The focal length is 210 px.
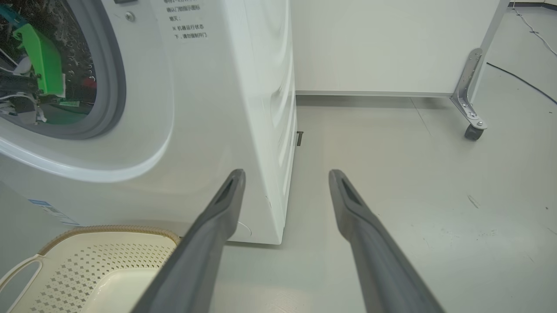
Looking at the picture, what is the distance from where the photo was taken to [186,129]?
250mm

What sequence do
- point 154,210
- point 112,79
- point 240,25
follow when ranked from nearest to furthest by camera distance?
point 240,25 < point 112,79 < point 154,210

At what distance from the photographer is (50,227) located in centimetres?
55.0

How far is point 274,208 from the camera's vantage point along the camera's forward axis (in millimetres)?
367

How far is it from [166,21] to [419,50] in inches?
29.22

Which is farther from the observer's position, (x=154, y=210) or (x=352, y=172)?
(x=352, y=172)

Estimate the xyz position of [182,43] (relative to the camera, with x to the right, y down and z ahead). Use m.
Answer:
(-0.084, -0.112, 0.183)

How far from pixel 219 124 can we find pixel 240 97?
4.5 cm

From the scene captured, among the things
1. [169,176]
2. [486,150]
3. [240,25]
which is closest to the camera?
[240,25]

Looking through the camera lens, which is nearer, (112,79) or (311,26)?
(112,79)

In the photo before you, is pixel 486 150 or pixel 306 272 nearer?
pixel 306 272

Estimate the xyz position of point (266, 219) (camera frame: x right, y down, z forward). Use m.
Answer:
(-0.020, 0.082, 0.371)

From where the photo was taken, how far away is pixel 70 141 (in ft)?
1.026

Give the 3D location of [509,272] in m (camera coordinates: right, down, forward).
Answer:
(0.426, 0.186, 0.364)

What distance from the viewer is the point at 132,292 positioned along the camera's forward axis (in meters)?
0.410

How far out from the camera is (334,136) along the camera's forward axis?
717mm

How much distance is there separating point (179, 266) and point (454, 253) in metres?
0.525

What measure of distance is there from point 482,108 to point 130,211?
1.102 m

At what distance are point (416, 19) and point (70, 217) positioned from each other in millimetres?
1038

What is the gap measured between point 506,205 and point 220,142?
63.3 centimetres

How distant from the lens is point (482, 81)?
86.2cm

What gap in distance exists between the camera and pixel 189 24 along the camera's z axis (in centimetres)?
17.2

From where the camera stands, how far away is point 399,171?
0.572 m
